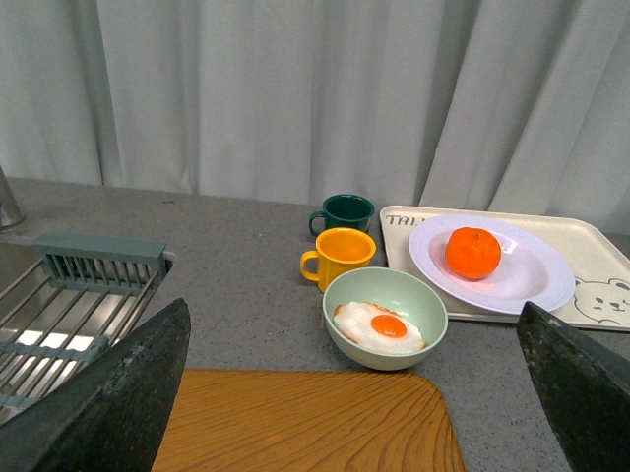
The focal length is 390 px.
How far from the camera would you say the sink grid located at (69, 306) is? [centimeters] Maybe 55.7 cm.
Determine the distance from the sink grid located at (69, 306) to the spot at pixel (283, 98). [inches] My estimate is 17.4 in.
